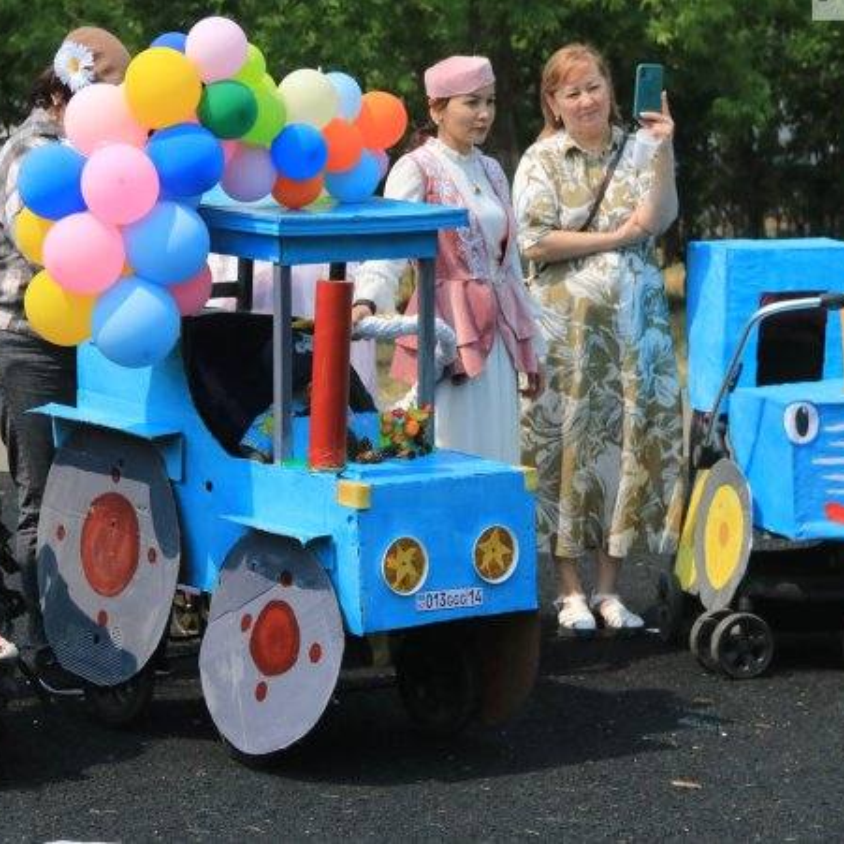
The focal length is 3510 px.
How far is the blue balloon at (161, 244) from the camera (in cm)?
908.2
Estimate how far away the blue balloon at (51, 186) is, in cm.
916.8
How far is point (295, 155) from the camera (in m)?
9.366
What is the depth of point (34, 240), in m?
9.543
